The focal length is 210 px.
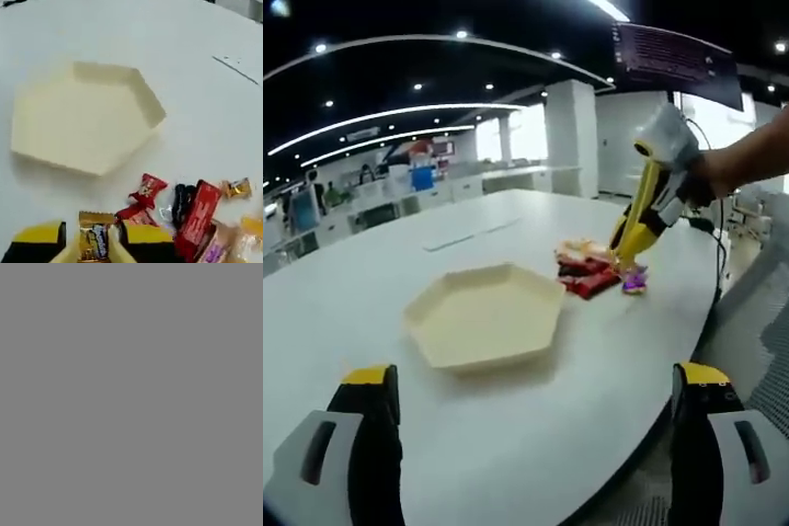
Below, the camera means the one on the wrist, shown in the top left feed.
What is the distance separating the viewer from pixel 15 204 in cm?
20.2

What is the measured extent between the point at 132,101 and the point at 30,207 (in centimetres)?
20.7

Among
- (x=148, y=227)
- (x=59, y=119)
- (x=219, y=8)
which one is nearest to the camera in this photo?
(x=148, y=227)

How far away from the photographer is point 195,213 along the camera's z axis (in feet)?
0.65

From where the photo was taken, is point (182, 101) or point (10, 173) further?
point (182, 101)

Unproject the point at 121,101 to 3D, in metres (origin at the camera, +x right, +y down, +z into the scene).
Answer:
(-0.015, -0.047, 0.317)

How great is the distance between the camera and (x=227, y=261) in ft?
0.54

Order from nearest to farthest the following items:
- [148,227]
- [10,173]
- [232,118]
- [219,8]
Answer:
[148,227]
[10,173]
[232,118]
[219,8]

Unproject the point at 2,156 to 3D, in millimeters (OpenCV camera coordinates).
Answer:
(-175, 34, 243)

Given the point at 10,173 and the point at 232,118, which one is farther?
the point at 232,118

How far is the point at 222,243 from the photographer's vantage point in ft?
0.57

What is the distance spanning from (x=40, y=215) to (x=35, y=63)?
13.04 inches

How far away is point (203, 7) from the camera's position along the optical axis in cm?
77.1

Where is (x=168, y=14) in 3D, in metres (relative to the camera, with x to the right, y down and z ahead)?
(0.148, -0.409, 0.643)

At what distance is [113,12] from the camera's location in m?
0.63

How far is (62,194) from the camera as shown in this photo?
21.9 centimetres

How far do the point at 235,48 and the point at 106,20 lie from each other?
1.296 feet

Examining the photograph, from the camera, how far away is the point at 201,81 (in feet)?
1.24

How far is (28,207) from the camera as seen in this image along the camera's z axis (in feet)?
0.67

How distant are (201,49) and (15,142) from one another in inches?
18.02

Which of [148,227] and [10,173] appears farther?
[10,173]

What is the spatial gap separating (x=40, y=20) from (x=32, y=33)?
0.444ft

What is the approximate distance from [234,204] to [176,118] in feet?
0.49
